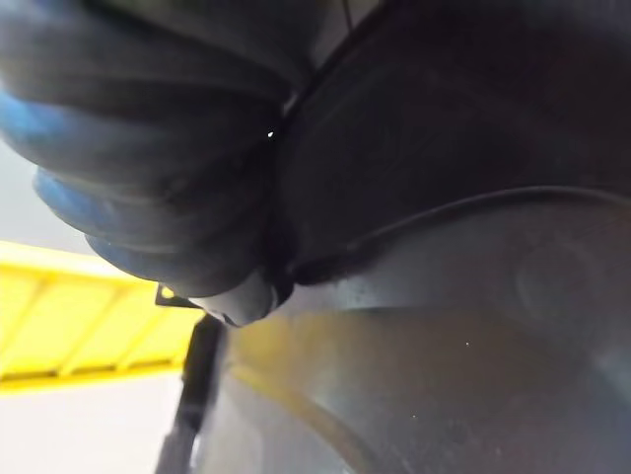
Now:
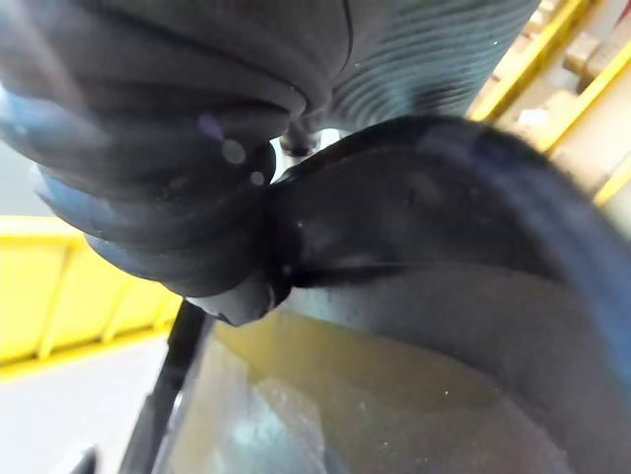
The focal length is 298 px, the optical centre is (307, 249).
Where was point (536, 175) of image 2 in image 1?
moved
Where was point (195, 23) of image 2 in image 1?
on the gripper
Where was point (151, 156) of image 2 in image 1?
on the gripper
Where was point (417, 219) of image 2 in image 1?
moved
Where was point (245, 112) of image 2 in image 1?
on the gripper
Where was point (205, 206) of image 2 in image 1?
on the gripper
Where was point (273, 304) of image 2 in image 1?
on the gripper
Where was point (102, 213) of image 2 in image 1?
on the gripper
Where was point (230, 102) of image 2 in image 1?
on the gripper
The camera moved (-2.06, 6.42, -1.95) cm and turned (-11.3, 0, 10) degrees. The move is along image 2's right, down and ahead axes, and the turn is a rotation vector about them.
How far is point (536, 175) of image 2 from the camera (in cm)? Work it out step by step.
Same point in image 1: it moved, so can't triangulate
Depth: about 5.3 cm
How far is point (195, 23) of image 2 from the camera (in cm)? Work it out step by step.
Same point in image 1: it moves with the camera, so can't triangulate
Depth: about 4.7 cm
